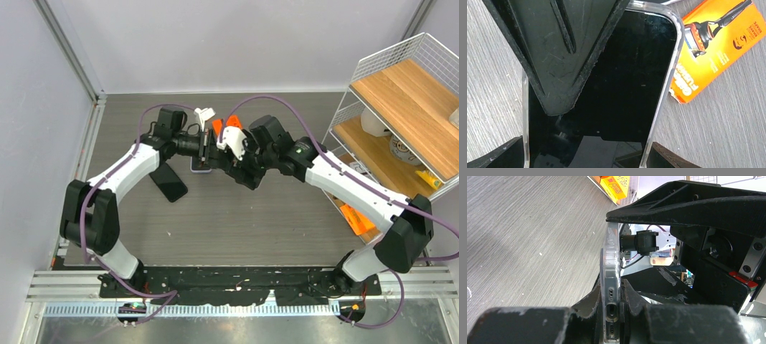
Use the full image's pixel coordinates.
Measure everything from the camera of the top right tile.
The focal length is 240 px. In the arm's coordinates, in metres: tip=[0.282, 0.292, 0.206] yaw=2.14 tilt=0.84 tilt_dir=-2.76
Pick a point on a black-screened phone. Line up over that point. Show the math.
Black-screened phone: pixel (592, 123)
Where the gripper would land: (585, 144)
Gap right in the image ~ 0.001 m
Gap up in the image ~ 0.015 m
Image right, in the arm's axes = (cos(yaw), sin(yaw)) = (cos(2.14), sin(2.14)) = (-0.539, 0.842)
Image up, in the arm's axes = (-sin(yaw), cos(yaw)) = (-0.842, -0.539)
Move = gap right * image right + gap up * image up = 0.001 * (-0.539, 0.842) + 0.015 * (-0.842, -0.539) = (-0.013, -0.007) m
Target = tip + move = (0.282, 0.292) + (-0.013, -0.007) = (0.269, 0.285) m
Distance to move = sqrt((-0.013)**2 + (-0.007)**2) = 0.015 m
Lined up before the move (within 0.02 m)? 0.015 < 0.02, so yes
